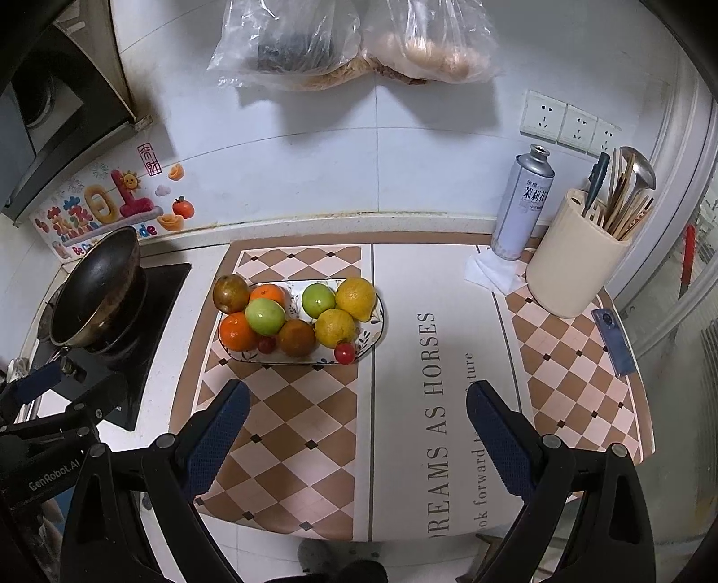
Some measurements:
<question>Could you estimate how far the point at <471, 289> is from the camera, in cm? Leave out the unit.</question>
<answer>47.8</answer>
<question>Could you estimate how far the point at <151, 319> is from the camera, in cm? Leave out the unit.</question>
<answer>47.5</answer>
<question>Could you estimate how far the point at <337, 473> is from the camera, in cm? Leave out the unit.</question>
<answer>31.7</answer>
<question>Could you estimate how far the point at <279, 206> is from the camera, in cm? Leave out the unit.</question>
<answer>53.9</answer>
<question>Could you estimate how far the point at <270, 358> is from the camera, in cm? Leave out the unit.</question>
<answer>40.7</answer>
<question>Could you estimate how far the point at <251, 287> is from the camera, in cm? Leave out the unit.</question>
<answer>47.7</answer>
